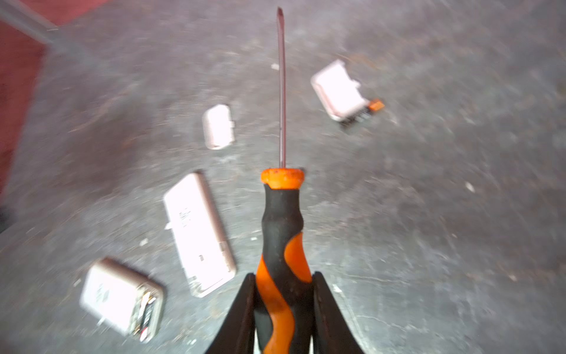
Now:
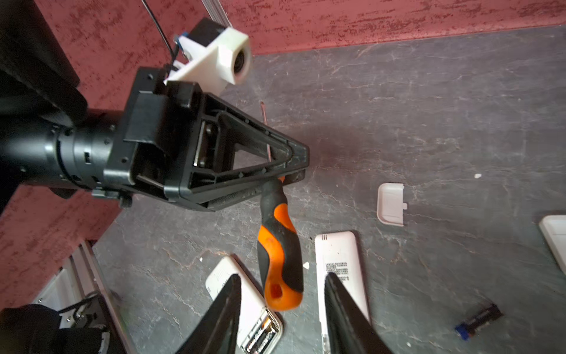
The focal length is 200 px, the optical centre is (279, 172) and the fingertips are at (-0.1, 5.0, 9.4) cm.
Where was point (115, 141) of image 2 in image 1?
out of view
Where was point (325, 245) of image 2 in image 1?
[174, 197]
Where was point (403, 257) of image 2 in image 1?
[238, 170]
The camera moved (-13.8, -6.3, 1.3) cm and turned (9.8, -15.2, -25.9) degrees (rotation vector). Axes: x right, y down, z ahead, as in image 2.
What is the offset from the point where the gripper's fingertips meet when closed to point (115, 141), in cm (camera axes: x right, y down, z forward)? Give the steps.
Match in image 1: out of view, so can't triangulate
Depth ≈ 9.8 cm
Right of the camera = (x - centre x) * depth / focal length = (115 - 279) * 9.8 / 200 = -8.0 cm
Down from the camera = (y - centre y) * depth / focal length = (141 - 172) * 9.8 / 200 = -1.5 cm
Offset = (right, down, depth) - fingertips = (-8.0, -1.5, 9.8) - (-0.1, 5.0, 9.4) = (-7.9, -6.5, 0.4) cm
Between the fingers? no
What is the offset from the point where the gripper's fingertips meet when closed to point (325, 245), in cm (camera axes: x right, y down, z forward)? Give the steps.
Match in image 1: (174, 197)
Lens distortion: small
With the camera's turn undone = (174, 197) rotated by (-9.8, 15.2, 25.9) degrees = (225, 194)
Parallax in x = 225 - 325 = -100 px
Pixels from centre = 225 - 279 = -54 px
Depth = (focal length * move right - pixels from centre * move ahead) / parallax = (200 * (-13.8) - (-54) * 1.3) / (-100) = (-2760 - (-70.2)) / (-100) = -2689.8 / (-100) = 26.9 cm
Right of the camera ≈ 6.2 cm
Down from the camera ≈ 9.2 cm
Offset = (right, down, depth) - fingertips = (6.2, 9.2, 26.9) - (-0.1, 5.0, 9.4) = (6.3, 4.2, 17.5) cm
Between the fingers? no
